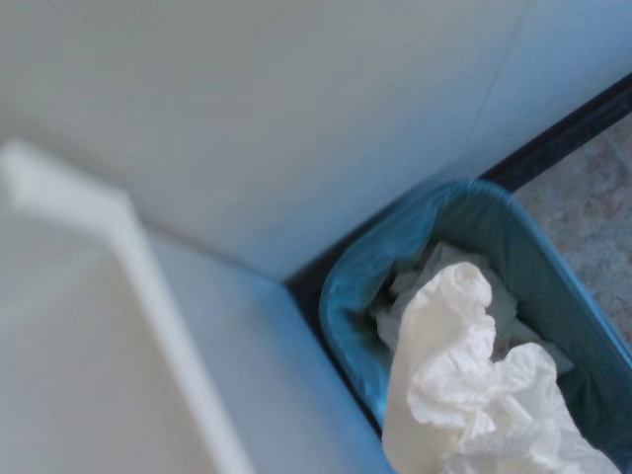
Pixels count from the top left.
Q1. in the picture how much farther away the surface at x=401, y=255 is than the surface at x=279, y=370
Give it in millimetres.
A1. The surface at x=401, y=255 is farther by 224 mm.

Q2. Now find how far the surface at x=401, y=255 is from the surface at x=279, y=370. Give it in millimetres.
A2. The distance is about 276 mm.

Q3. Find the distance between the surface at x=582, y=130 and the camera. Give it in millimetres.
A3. Roughly 1056 mm from the viewpoint.

